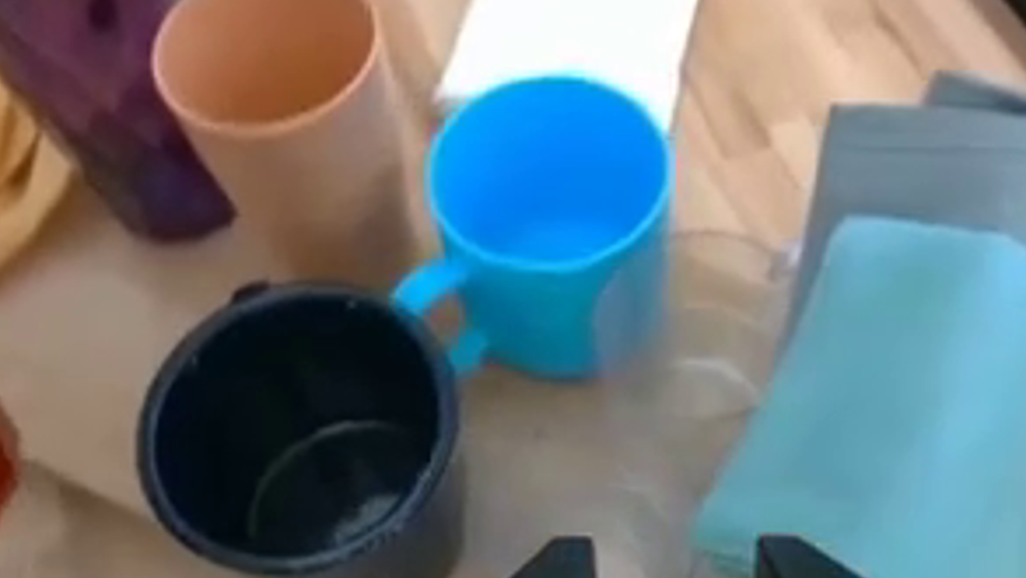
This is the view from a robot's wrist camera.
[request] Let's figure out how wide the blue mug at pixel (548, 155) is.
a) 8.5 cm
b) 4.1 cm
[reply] a)
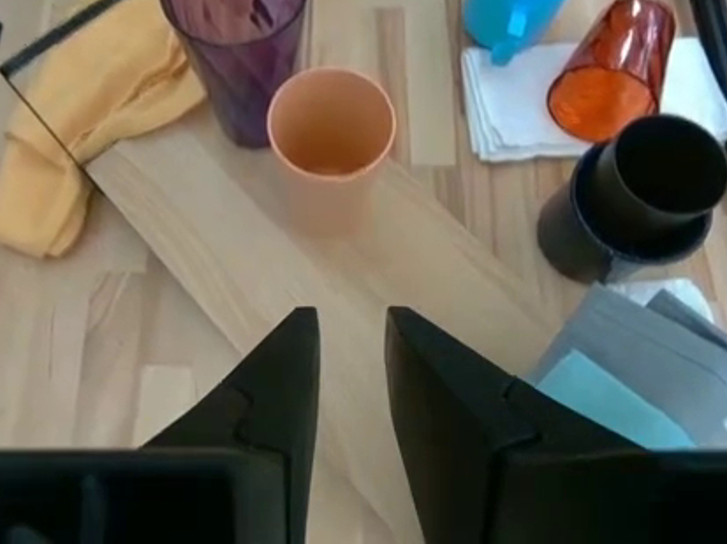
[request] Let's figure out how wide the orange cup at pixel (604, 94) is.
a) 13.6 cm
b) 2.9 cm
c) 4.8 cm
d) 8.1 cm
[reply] d)
